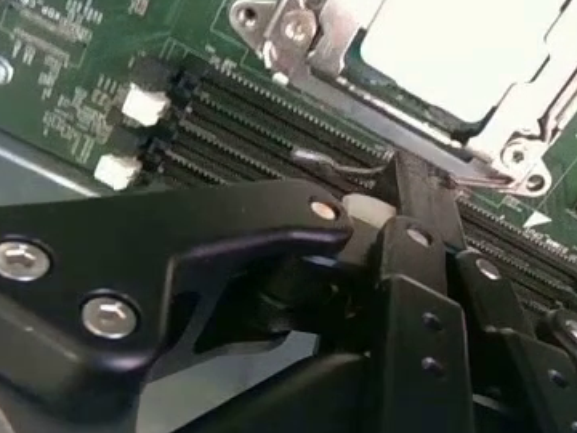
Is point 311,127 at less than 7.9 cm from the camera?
nope
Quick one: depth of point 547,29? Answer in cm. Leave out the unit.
15.7
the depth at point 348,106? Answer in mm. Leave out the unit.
177
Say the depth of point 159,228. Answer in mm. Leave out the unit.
90
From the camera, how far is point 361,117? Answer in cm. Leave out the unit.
17.8
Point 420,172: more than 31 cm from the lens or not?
nope
